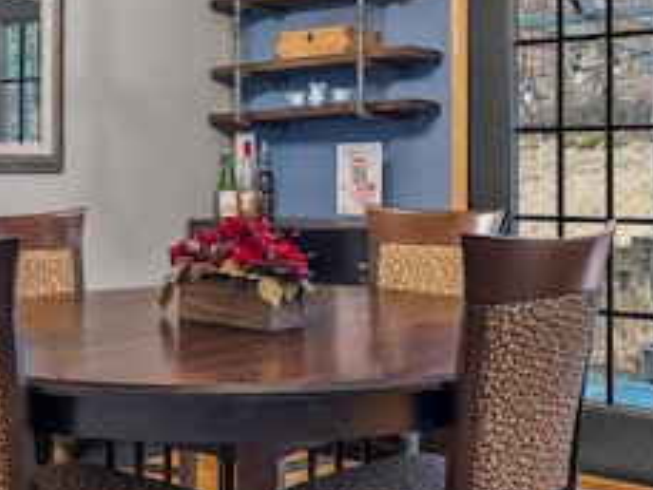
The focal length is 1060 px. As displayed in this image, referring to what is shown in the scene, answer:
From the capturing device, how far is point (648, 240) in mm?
3757

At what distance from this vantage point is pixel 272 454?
1.90 meters

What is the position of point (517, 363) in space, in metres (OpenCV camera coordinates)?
(0.32, 0.20, 1.84)

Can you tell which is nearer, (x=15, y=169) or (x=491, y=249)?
(x=491, y=249)

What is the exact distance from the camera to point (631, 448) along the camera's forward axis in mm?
3832

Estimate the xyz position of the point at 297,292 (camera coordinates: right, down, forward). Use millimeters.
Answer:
(-62, 96, 2223)

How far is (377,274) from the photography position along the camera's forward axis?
123 inches

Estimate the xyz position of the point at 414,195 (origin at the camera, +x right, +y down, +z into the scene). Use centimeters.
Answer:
(35, -21, 428)

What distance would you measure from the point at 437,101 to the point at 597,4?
707 mm

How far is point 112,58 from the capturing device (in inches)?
164

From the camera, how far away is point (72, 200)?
4.05 meters

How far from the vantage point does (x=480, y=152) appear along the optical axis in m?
4.08

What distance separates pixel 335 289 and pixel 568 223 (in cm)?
123

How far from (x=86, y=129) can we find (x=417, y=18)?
4.55 ft

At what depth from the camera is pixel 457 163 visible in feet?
13.5

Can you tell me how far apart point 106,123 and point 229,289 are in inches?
83.1

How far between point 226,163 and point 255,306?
7.80ft

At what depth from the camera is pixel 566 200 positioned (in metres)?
3.91

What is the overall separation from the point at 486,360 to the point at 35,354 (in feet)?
2.67
